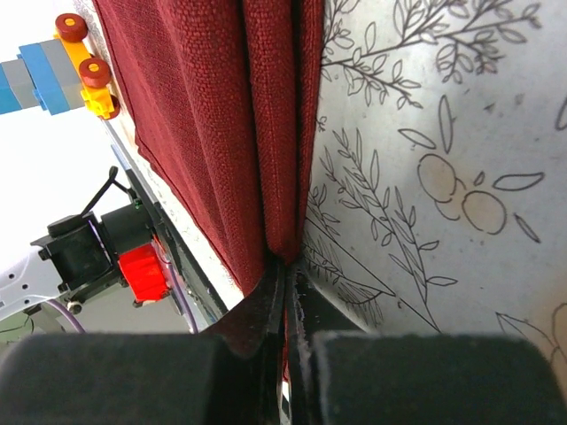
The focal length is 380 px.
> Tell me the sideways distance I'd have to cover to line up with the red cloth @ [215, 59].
It's 1.6cm to the left.
